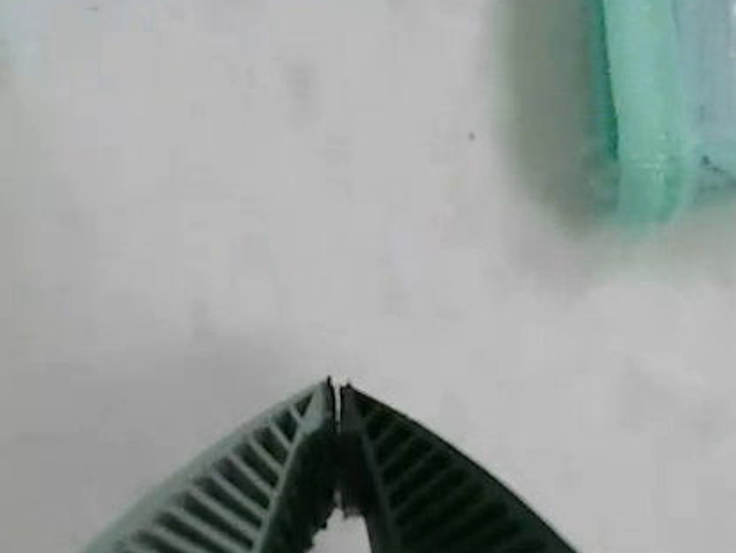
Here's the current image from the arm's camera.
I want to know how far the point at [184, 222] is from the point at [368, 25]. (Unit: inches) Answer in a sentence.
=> The distance separating the point at [184, 222] and the point at [368, 25] is roughly 2.3 inches.
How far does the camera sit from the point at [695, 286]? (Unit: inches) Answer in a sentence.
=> The distance between the lens and the point at [695, 286] is 6.2 inches.
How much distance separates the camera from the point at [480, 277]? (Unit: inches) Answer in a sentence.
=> In this image, the depth of the point at [480, 277] is roughly 6.3 inches.
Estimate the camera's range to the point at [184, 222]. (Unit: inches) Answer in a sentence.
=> The z-distance from the camera to the point at [184, 222] is 6.7 inches.
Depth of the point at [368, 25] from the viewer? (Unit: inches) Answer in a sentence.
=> Along the camera's viewing axis, the point at [368, 25] is 6.9 inches out.
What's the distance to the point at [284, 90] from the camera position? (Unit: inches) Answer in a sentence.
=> The photo places the point at [284, 90] at a depth of 6.8 inches.
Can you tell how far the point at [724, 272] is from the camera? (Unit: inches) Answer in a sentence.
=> The distance between the lens and the point at [724, 272] is 6.2 inches.
